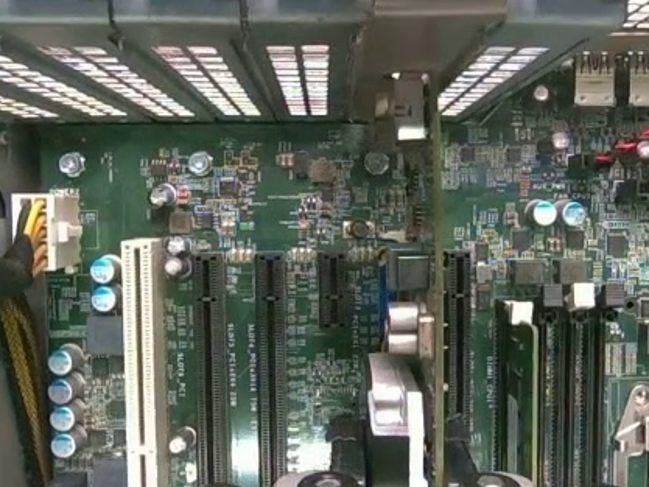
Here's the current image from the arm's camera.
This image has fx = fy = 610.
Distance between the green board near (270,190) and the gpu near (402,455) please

Somewhere around 108 millimetres.

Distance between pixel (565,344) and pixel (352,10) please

Somewhere around 150 millimetres.

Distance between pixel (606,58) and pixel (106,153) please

Somewhere around 163 millimetres.

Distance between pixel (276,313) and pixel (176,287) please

Somewhere around 34 millimetres.

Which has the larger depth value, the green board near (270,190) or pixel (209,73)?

Farther: the green board near (270,190)

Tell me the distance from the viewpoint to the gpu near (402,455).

Looks like 122 millimetres.

